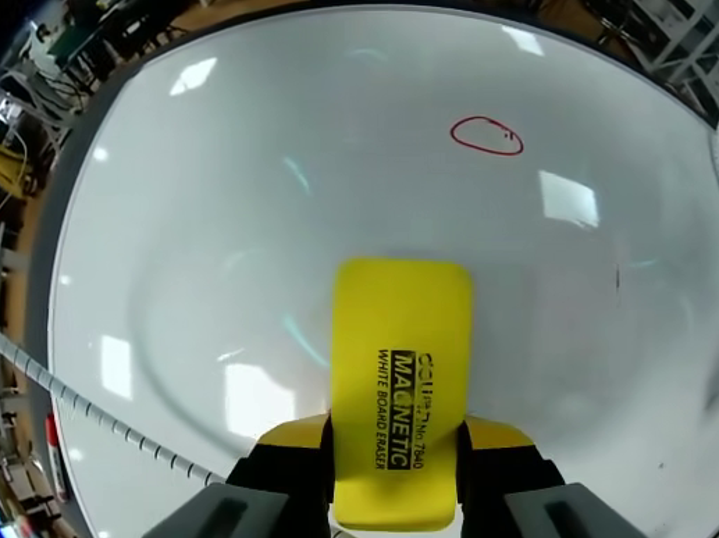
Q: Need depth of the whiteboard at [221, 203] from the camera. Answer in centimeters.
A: 14.9 centimeters
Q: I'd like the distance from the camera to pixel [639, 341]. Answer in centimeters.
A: 10.5 centimeters
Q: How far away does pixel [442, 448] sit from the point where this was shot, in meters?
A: 0.081 meters
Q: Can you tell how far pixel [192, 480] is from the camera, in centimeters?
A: 11.6 centimeters
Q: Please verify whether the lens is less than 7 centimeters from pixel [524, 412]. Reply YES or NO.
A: NO
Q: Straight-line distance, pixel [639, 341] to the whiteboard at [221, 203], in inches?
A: 9.8 inches
